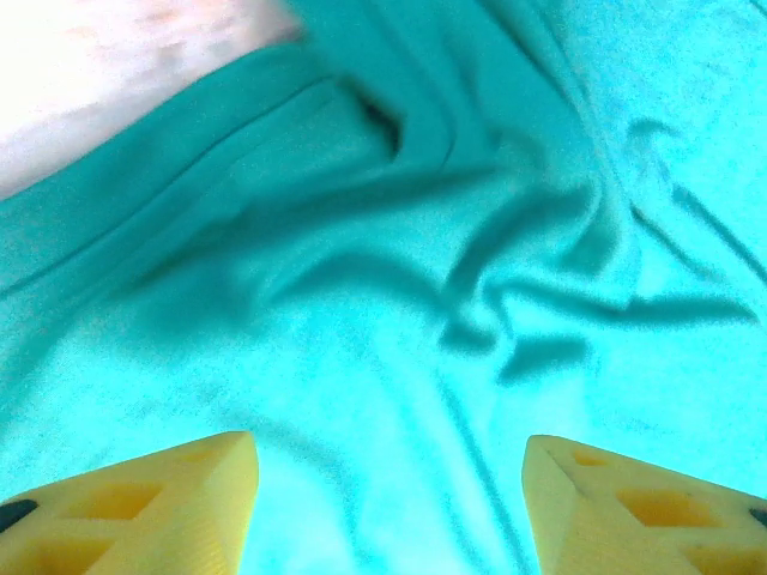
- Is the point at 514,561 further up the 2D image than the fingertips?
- No.
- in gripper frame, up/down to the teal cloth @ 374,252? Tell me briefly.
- About 2.5 centimeters up.
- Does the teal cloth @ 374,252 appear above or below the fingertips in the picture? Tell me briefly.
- The teal cloth @ 374,252 appears above the fingertips in the picture.
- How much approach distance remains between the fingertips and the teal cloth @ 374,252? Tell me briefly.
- About 4.5 centimeters along the axis.
